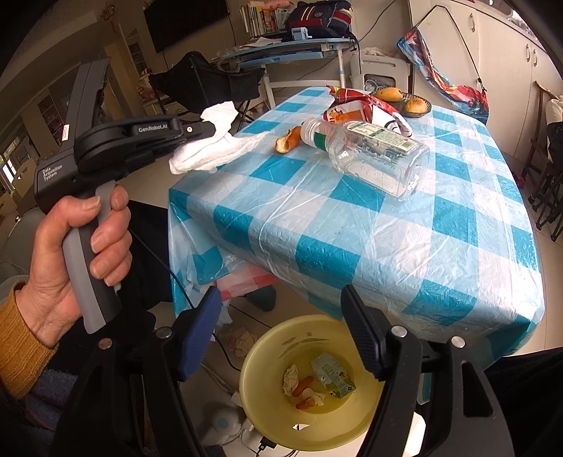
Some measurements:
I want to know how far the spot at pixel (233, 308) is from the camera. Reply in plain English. The estimated depth of the spot at pixel (233, 308) from the camera is 59.2 cm.
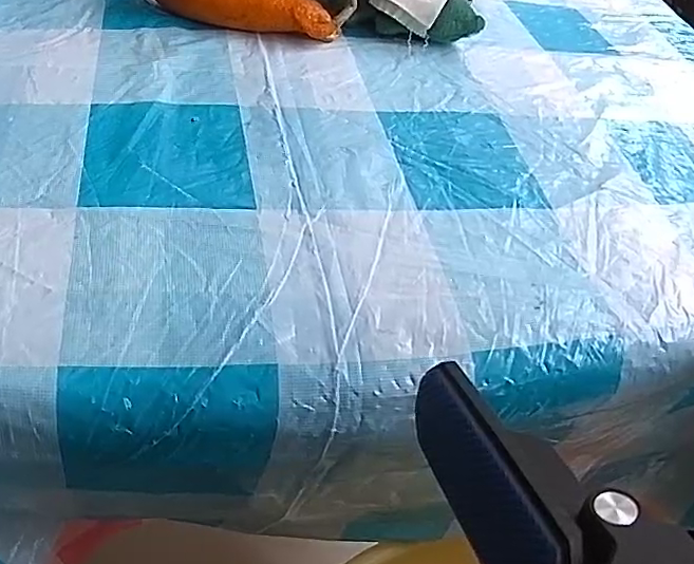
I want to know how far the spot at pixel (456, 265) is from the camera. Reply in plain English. The estimated depth of the spot at pixel (456, 265) from the camera is 19.6 cm.
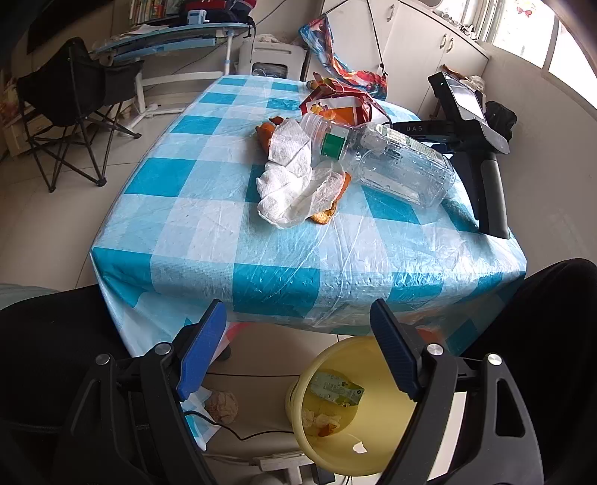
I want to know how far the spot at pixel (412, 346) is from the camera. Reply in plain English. The estimated depth of the spot at pixel (412, 346) from the camera is 7.3 cm.
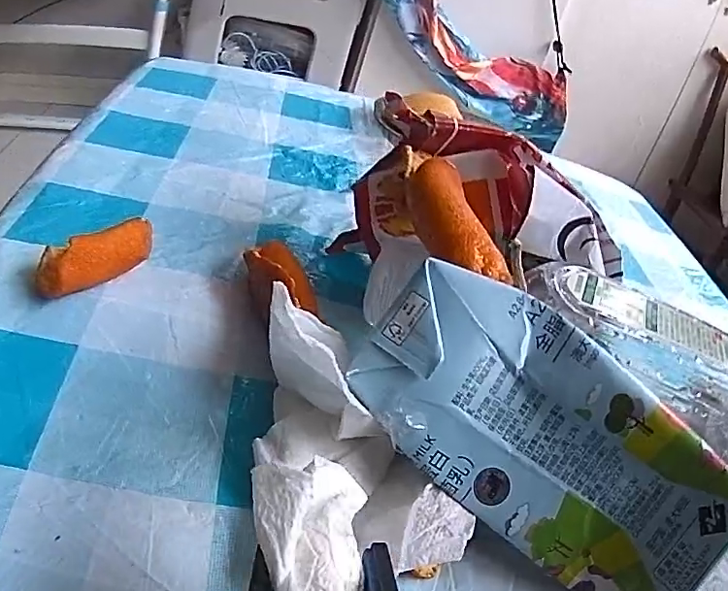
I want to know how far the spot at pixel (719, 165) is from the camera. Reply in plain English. The estimated depth of the spot at pixel (719, 165) from the camera is 136.1 cm.
